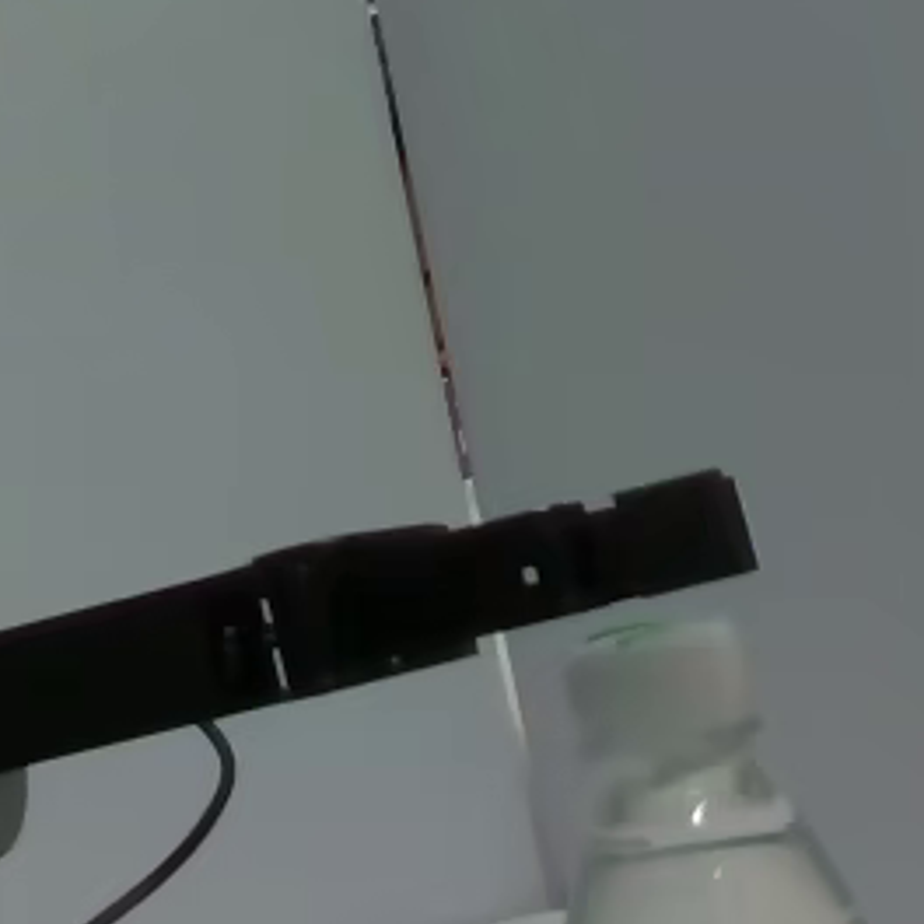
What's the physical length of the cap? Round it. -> About 3 cm
